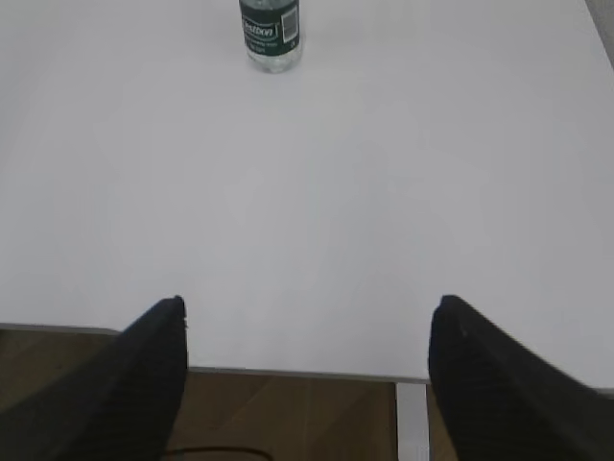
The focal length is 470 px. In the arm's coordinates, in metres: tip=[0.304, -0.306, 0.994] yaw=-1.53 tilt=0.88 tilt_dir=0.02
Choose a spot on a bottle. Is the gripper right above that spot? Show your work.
Bottle: at (271, 24)
Where the gripper would land: (288, 430)
Gap right in the image ≈ -0.019 m
Gap up in the image ≈ 0.322 m
Image right, in the arm's axes = (cos(yaw), sin(yaw)) = (cos(-1.53), sin(-1.53)) = (0.041, -0.999)
Image up, in the arm's axes = (-sin(yaw), cos(yaw)) = (0.999, 0.041)
Move = gap right × image right + gap up × image up = -0.019 × (0.041, -0.999) + 0.322 × (0.999, 0.041) = (0.321, 0.032) m
Goal = tip + move = (0.304, -0.306) + (0.321, 0.032) = (0.625, -0.274) m
Distance to move = √(0.321² + 0.032²) = 0.323 m
Lined up (within 0.02 m)? 0.323 ≥ 0.02, so no
